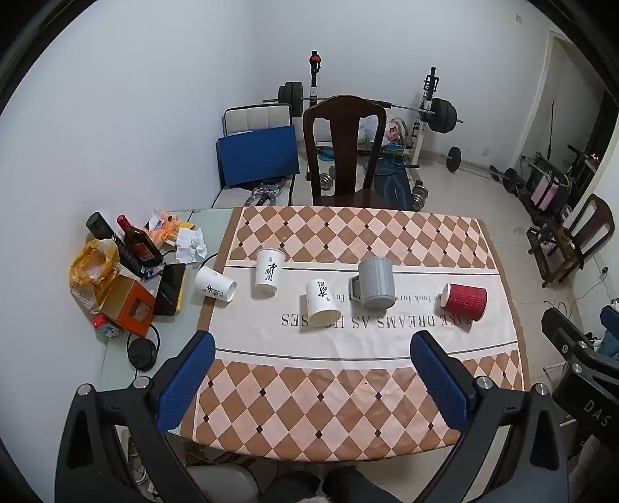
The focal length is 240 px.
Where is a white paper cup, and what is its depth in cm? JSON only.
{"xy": [323, 313], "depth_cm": 48.2}
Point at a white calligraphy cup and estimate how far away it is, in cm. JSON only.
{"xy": [269, 259], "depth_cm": 55.3}
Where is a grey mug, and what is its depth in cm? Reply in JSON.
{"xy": [372, 287], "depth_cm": 49.9}
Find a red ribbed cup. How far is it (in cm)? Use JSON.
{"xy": [460, 299], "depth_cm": 48.2}
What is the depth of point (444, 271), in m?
0.601
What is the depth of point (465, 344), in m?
0.477
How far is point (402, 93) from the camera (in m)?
1.712
